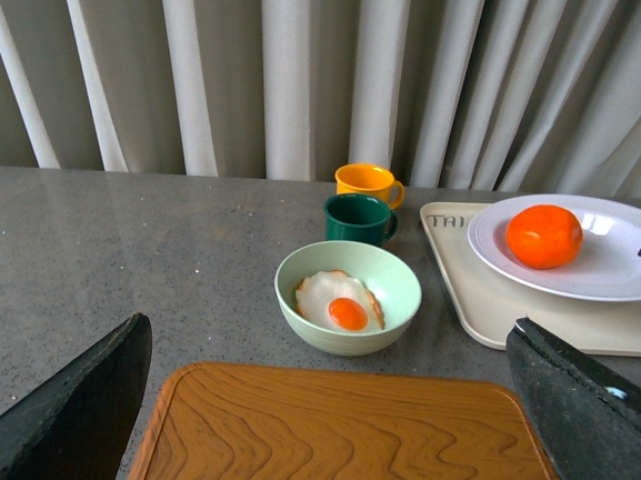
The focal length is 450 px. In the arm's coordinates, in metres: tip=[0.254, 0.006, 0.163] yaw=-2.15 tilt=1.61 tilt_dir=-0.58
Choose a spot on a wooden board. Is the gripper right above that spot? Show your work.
Wooden board: at (343, 437)
Going straight down, the gripper lands: below the image
Offset right in the image ≈ 0.039 m
Offset up in the image ≈ 0.133 m
Image right, in the arm's axes = (cos(yaw), sin(yaw)) = (cos(-2.15), sin(-2.15)) = (-0.547, -0.837)
Image up, in the arm's axes = (-sin(yaw), cos(yaw)) = (0.837, -0.547)
Move = offset right · image right + offset up · image up = 0.039 · (-0.547, -0.837) + 0.133 · (0.837, -0.547) = (0.090, -0.105) m
Goal = tip + move = (0.254, 0.006) + (0.090, -0.105) = (0.344, -0.099) m
Length of the move = √(0.090² + (-0.105)²) = 0.138 m
Lined up (within 0.02 m)? 0.138 ≥ 0.02, so no
